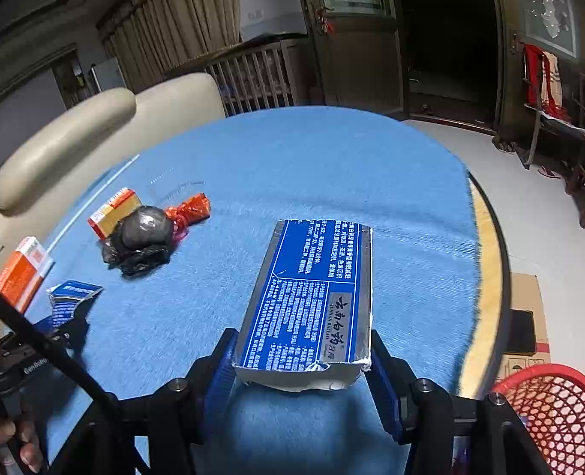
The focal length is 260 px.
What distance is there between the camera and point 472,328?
0.467 feet

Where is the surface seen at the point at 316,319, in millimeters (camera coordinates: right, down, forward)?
(10, 33, 104)

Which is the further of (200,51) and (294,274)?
(200,51)

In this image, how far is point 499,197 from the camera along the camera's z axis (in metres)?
1.135

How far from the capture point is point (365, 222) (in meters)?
0.242

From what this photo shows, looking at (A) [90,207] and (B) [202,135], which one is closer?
(A) [90,207]

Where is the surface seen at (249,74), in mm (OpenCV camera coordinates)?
(-350, -1342, 1846)

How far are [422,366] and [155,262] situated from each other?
262 millimetres

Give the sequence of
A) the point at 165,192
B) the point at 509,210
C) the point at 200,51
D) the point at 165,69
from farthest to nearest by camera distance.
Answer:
the point at 165,69 > the point at 200,51 > the point at 509,210 > the point at 165,192

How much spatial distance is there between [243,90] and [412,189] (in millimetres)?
2172

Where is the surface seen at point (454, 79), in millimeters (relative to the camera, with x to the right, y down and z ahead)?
(2002, -2067, 2437)

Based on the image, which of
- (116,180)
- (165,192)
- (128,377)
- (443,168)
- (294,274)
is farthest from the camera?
(116,180)

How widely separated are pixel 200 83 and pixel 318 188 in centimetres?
82.5

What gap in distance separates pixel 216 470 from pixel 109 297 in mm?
220

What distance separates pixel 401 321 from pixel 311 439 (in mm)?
97

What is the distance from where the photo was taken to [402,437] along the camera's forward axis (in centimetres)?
5.5

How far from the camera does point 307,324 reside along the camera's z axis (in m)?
0.103

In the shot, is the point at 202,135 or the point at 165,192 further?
the point at 202,135

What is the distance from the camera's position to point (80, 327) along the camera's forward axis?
197 millimetres

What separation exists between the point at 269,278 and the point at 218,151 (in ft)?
1.377

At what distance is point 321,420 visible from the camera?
12.4 cm

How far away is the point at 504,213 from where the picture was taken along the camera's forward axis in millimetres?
1042

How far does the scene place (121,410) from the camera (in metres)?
0.059
